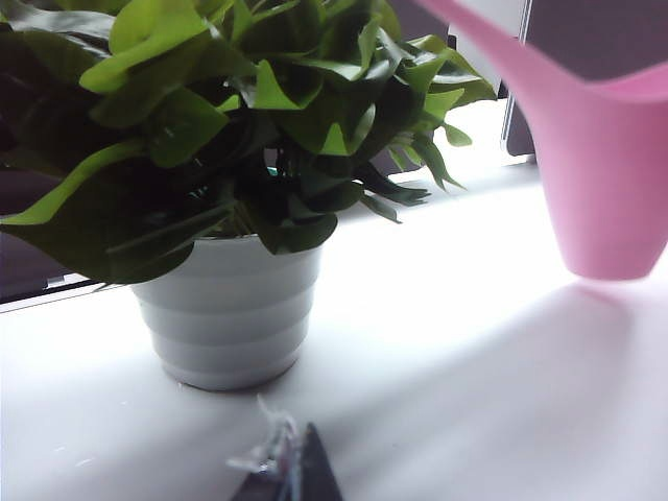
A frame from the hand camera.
Find the left/right offset of the pot at x=225, y=317 relative to the tips of the gripper. Roughly is fine. Reply in plain English.
7 cm to the left, roughly.

Measure how far the watering can is from the gripper's fingertips. Roughly is fine. Reply in plain English.
Looks like 42 cm.

